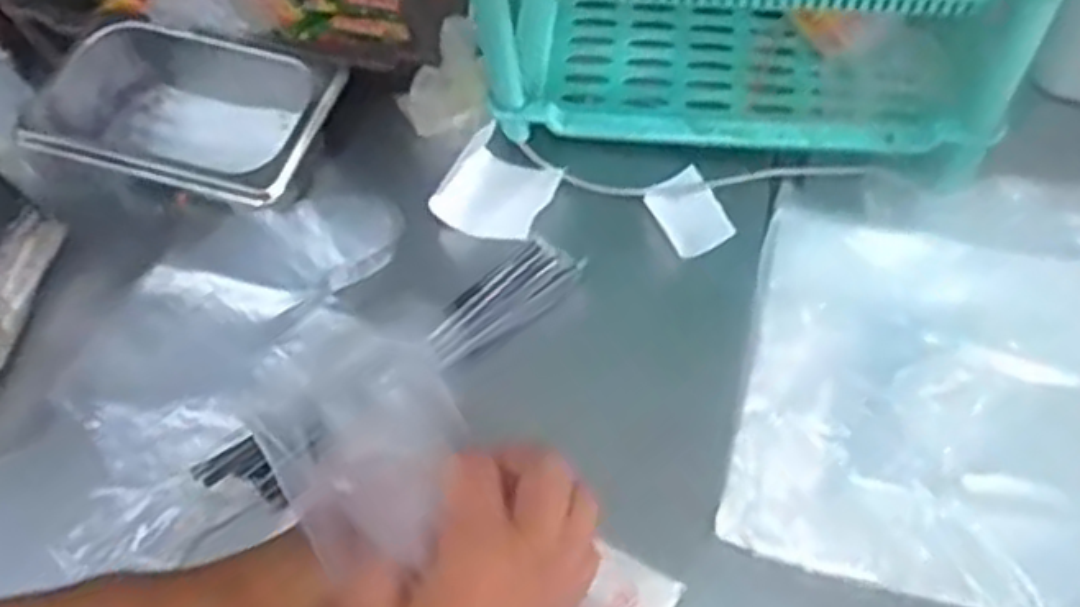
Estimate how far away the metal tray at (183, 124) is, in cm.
64.2
